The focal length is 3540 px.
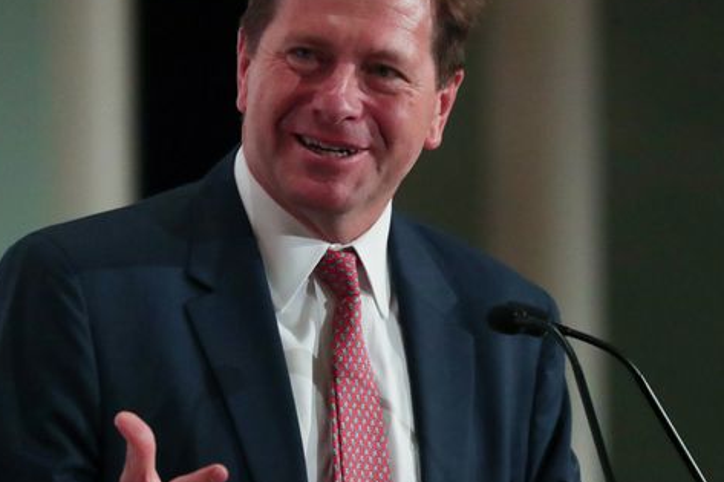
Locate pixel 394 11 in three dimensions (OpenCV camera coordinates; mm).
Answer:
(38, -268, 4127)

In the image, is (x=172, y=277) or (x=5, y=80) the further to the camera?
(x=5, y=80)

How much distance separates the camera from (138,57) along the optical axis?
1203cm

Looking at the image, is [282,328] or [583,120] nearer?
[282,328]

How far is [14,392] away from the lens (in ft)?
12.0

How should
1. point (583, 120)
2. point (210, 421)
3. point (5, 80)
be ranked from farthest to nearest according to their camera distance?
point (583, 120)
point (5, 80)
point (210, 421)

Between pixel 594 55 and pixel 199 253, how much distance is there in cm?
612

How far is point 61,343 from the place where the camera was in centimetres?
369

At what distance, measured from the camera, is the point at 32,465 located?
3560 millimetres

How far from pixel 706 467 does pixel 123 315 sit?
747cm

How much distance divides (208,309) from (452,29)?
0.67 m

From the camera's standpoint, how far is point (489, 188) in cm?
991

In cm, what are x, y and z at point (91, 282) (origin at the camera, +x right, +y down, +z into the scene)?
(-29, 4, 381)

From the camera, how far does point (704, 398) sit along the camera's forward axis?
11.1 metres

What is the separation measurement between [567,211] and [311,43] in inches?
223

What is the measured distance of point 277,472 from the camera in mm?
3718

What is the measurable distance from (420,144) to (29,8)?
3.54 metres

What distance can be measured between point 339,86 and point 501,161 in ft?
18.9

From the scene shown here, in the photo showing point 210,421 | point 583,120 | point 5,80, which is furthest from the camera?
point 583,120

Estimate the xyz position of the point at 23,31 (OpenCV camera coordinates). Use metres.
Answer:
(-0.74, -0.46, 7.72)

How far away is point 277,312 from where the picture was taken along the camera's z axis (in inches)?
159

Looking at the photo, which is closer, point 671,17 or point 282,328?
point 282,328

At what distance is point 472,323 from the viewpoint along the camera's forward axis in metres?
4.27
